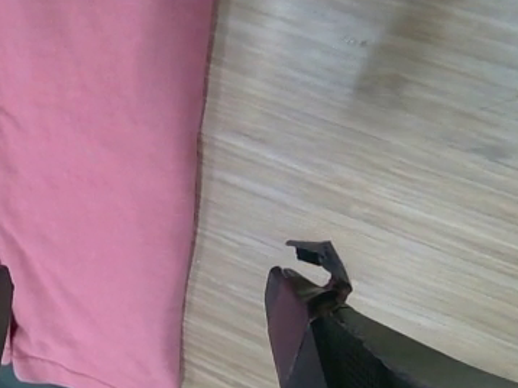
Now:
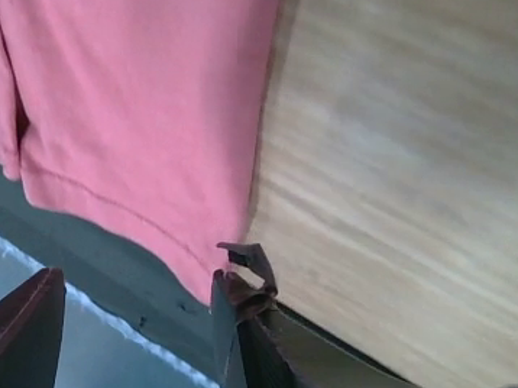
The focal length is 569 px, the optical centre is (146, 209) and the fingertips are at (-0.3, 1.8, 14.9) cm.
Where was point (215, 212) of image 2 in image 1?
[158, 380]
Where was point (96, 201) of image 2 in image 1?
[70, 374]
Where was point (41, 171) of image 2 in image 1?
[27, 357]
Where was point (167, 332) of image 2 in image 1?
out of view
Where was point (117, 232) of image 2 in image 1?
out of view
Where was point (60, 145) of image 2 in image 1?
[44, 342]
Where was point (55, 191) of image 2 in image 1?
[39, 370]
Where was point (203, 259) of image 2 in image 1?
out of view
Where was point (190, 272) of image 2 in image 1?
out of view
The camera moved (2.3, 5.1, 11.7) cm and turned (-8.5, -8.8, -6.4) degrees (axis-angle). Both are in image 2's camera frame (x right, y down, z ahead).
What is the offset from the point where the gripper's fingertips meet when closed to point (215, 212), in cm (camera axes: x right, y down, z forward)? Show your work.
Same point in image 1: (158, 380)
Lens distortion: small
With the camera's turn undone = (158, 380) rotated by (8.5, 8.8, 6.4) degrees = (230, 298)
Shift in y = 298 - 212 = 86 px
Pixels from centre = 298 - 209 = 89 px
Depth = (focal length * move down - pixels from centre * move ahead) / shift = (569 * 5.1 - 89 * 11.7) / 86 = (2901.9 - 1041.3) / 86 = 1860.6 / 86 = 21.6 cm
Right of the camera = (x - centre x) * depth / focal length = (215 - 146) * 21.6 / 569 = 2.6 cm
Down from the camera = (y - centre y) * depth / focal length = (212 - 209) * 21.6 / 569 = 0.1 cm
Offset = (right, down, depth) - fingertips = (2.6, 0.1, 21.6) - (-0.3, 1.8, 14.9) = (2.9, -1.7, 6.7) cm
Would the fingertips close on that exact spot? no
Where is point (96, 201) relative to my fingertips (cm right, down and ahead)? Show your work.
Same point in image 1: (70, 374)
Lens distortion: small
With the camera's turn undone = (70, 374) rotated by (8.5, 8.8, 6.4) degrees = (146, 280)
Shift in y = 280 - 201 = 79 px
Pixels from centre = 280 - 209 = 71 px
Depth = (focal length * move down - pixels from centre * move ahead) / shift = (569 * 5.1 - 71 * 11.7) / 79 = (2901.9 - 830.7) / 79 = 2071.2 / 79 = 26.2 cm
Right of the camera = (x - centre x) * depth / focal length = (96 - 146) * 26.2 / 569 = -2.3 cm
Down from the camera = (y - centre y) * depth / focal length = (201 - 209) * 26.2 / 569 = -0.4 cm
Offset = (right, down, depth) - fingertips = (-2.3, -0.4, 26.2) - (-0.3, 1.8, 14.9) = (-2.0, -2.2, 11.3) cm
Would the fingertips close on that exact spot? no
